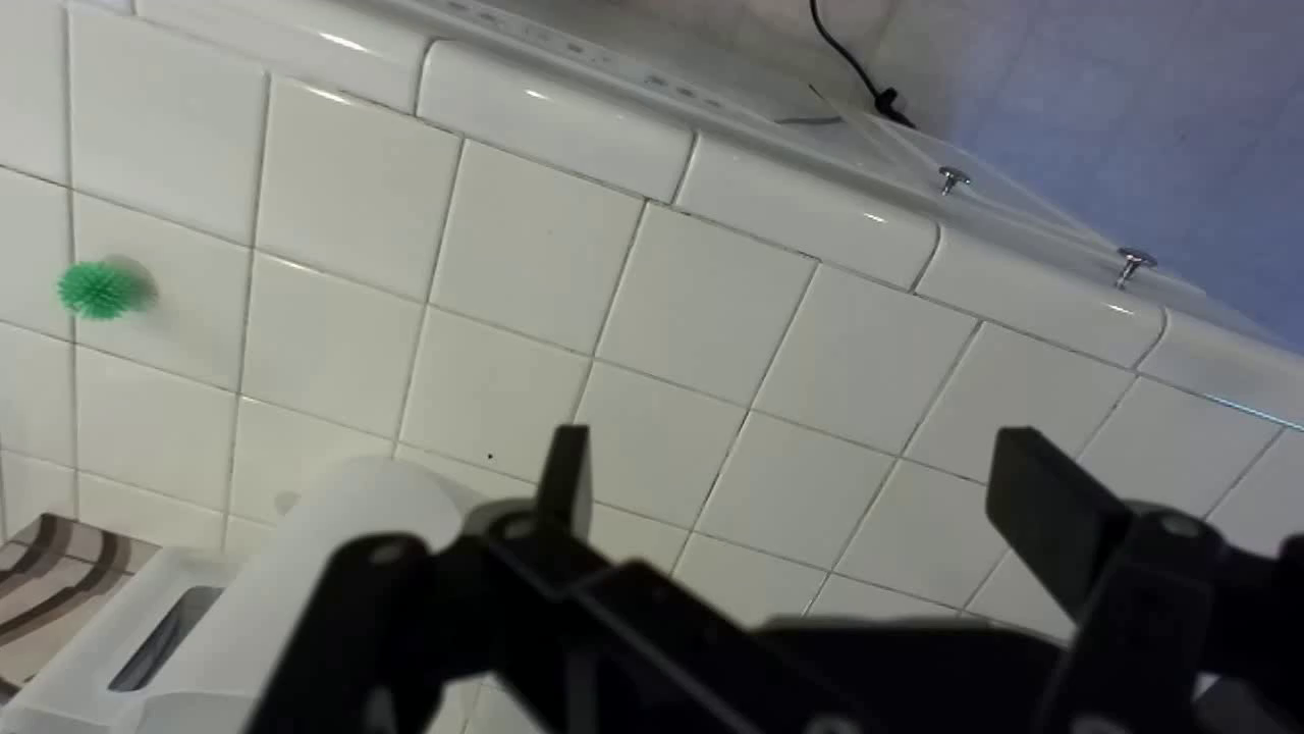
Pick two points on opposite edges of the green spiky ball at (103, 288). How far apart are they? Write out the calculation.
Actual size ≈ 3.6 cm
Edges: (103, 262), (103, 319)
Apparent size = 319 − 262 = 57 px
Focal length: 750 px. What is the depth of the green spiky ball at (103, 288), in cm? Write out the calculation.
Distance = focal length × actual size / apparent size = 750 × 3.6 / 57 = 47.4 cm
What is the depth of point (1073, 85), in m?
0.916
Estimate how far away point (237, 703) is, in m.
0.378
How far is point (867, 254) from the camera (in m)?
0.451
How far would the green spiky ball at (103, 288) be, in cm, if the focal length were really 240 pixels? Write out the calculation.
Distance = focal length × actual size / apparent size = 240 × 3.6 / 57 = 15.2 cm
